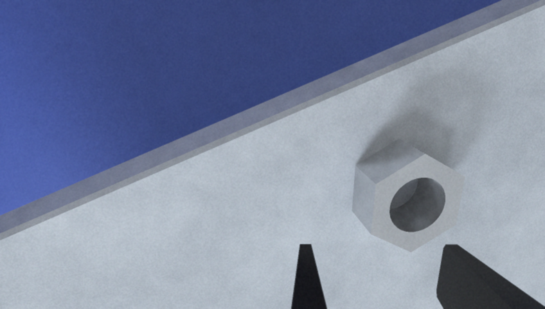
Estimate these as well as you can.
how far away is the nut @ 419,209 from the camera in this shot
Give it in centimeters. 16.3 centimeters
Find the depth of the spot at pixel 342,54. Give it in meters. 0.806 meters
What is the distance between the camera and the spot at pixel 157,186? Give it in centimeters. 14.7 centimeters
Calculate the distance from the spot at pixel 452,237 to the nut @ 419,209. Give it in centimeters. 3.7 centimeters
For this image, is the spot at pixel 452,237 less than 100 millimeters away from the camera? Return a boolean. false
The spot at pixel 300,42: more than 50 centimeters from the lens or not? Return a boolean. true
